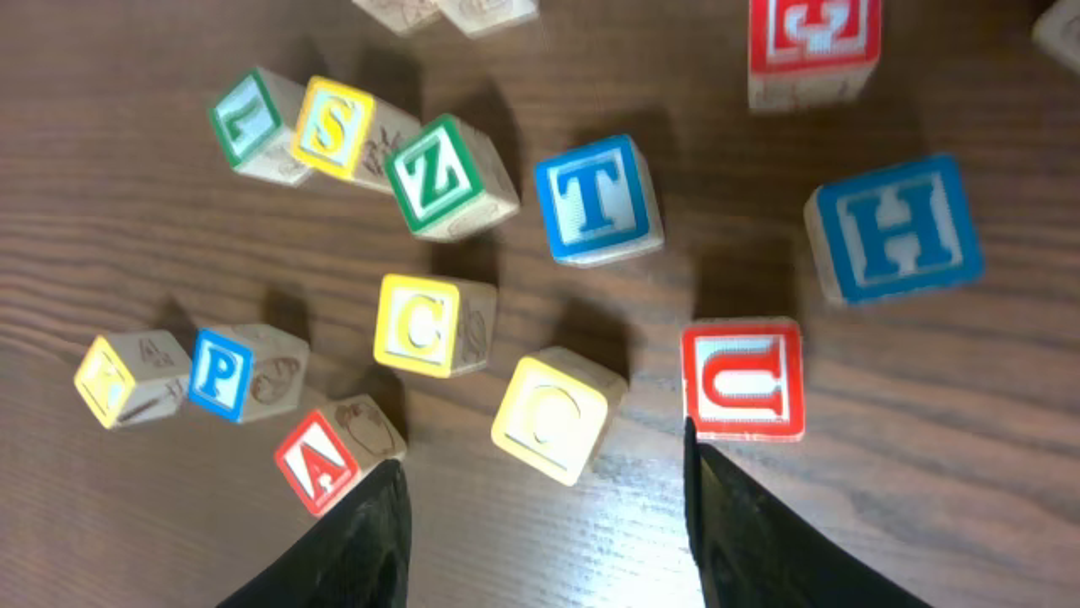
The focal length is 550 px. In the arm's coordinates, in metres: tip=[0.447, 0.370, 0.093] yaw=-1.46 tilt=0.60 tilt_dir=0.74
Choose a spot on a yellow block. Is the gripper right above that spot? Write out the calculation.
Yellow block: at (417, 301)
Where the gripper would land: (642, 418)
Error right in the image: about -0.066 m
Error up in the image: about 0.039 m
Image right, in the arm's axes = (cos(yaw), sin(yaw)) = (cos(-1.46), sin(-1.46)) = (0.111, -0.994)
Image up, in the arm's axes = (-sin(yaw), cos(yaw)) = (0.994, 0.111)
Move = error right * image right + error up * image up = -0.066 * (0.111, -0.994) + 0.039 * (0.994, 0.111) = (0.031, 0.070) m
New position = tip + move = (0.447, 0.370) + (0.031, 0.070) = (0.478, 0.440) m
Length of the move = sqrt(0.031^2 + 0.070^2) = 0.077 m
Lined up (within 0.02 m)? 0.077 >= 0.02, so no
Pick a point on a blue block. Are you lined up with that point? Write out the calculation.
Blue block: at (223, 363)
Where the gripper would land: (642, 418)
Error right in the image: about -0.155 m
Error up in the image: about 0.015 m
Image right, in the arm's axes = (cos(yaw), sin(yaw)) = (cos(-1.46), sin(-1.46)) = (0.111, -0.994)
Image up, in the arm's axes = (-sin(yaw), cos(yaw)) = (0.994, 0.111)
Move = error right * image right + error up * image up = -0.155 * (0.111, -0.994) + 0.015 * (0.994, 0.111) = (-0.002, 0.156) m
New position = tip + move = (0.447, 0.370) + (-0.002, 0.156) = (0.445, 0.526) m
Length of the move = sqrt((-0.002)^2 + 0.156^2) = 0.156 m
Lined up (within 0.02 m)? 0.156 >= 0.02, so no
